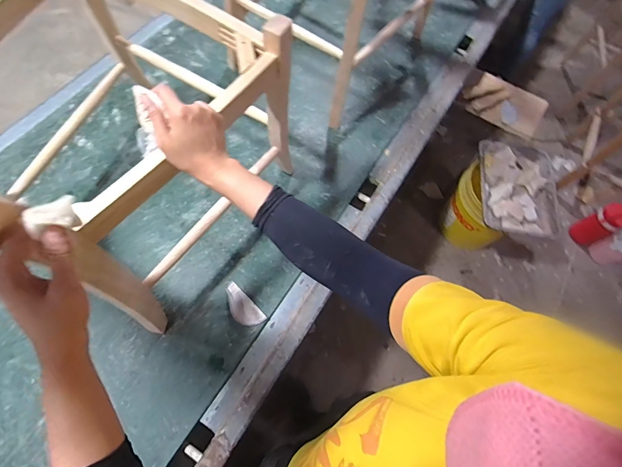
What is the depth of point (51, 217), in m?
0.304
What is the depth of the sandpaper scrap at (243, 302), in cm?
78.9
